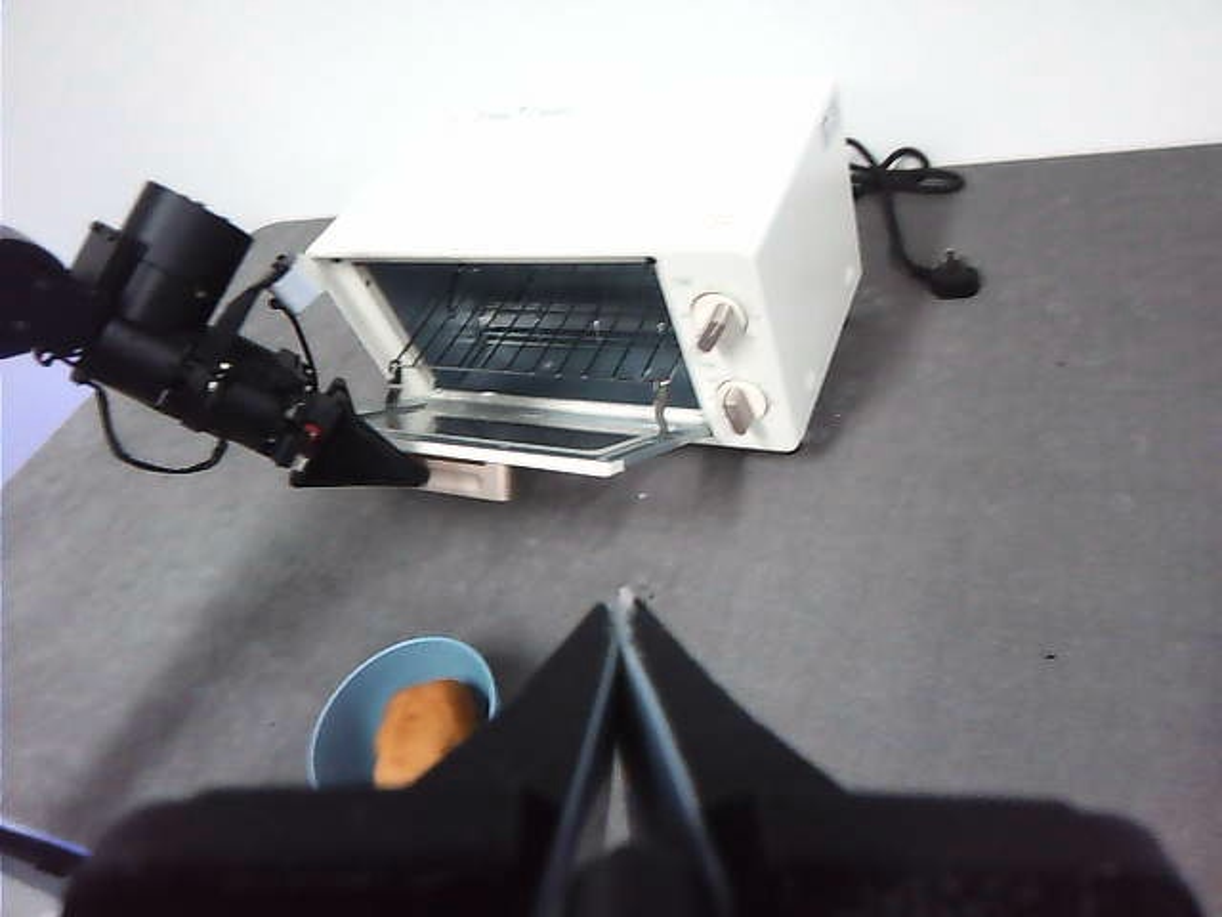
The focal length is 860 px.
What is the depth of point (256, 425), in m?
0.538
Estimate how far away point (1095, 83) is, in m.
0.753
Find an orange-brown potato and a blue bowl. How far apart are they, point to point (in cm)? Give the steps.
Orange-brown potato: at (430, 717), depth ≈ 52.3 cm
Blue bowl: at (340, 744), depth ≈ 54.5 cm
Gap in the image plane ≈ 6.5 cm
Depth gap = 54.5 − 52.3 = 2.2 cm
Total distance = √(gap in the image plane² + depth gap²) = √(6.5² + 2.2²) = 6.9 cm
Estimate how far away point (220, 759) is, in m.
0.607
